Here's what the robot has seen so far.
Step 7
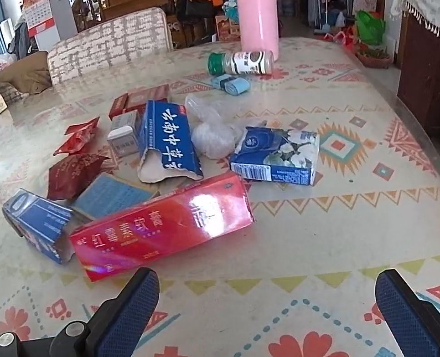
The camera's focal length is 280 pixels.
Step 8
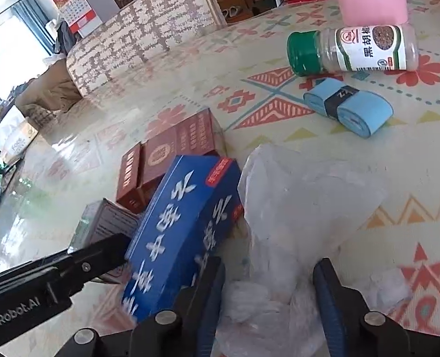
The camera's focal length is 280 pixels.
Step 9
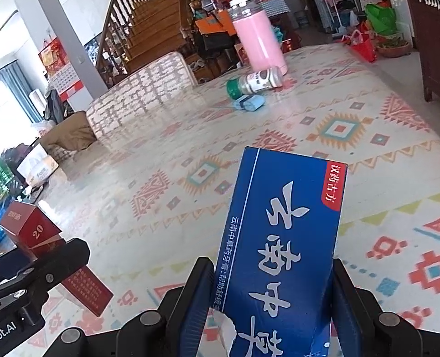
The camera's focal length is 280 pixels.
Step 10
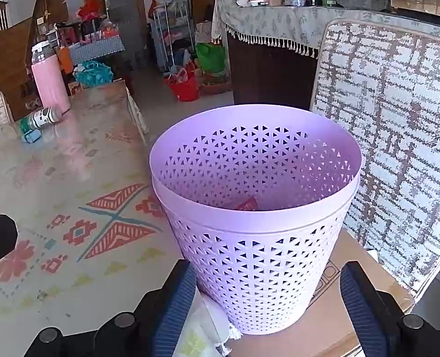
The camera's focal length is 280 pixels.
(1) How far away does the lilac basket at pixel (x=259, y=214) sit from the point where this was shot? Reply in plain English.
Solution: The lilac basket at pixel (x=259, y=214) appears at a camera distance of 18.5 cm.
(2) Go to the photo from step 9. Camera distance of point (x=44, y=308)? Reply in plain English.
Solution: The distance between the lens and point (x=44, y=308) is 32.5 cm.
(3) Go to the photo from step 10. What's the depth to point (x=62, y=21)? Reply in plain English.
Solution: Point (x=62, y=21) lies at roughly 258.3 cm from the camera.
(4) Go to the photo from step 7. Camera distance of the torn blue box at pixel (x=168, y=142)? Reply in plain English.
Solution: The torn blue box at pixel (x=168, y=142) sits 28.0 cm from the camera.
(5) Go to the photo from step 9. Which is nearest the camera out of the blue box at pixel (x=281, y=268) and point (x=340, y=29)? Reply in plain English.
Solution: Checking the blue box at pixel (x=281, y=268) against point (x=340, y=29), the one with less depth is the blue box at pixel (x=281, y=268).
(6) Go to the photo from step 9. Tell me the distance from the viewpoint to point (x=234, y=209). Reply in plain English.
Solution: Measured from the camera, point (x=234, y=209) is 11.5 cm away.
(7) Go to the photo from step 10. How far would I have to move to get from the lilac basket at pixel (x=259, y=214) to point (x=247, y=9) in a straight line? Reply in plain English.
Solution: The real-world distance between the lilac basket at pixel (x=259, y=214) and point (x=247, y=9) is approximately 139.6 cm.
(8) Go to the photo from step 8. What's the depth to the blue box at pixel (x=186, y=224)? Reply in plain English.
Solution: The depth of the blue box at pixel (x=186, y=224) is 13.4 cm.
